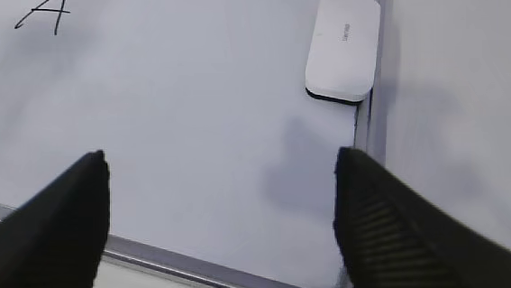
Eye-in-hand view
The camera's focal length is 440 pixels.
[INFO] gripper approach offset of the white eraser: 11.0 in
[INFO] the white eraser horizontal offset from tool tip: right 4.7 in
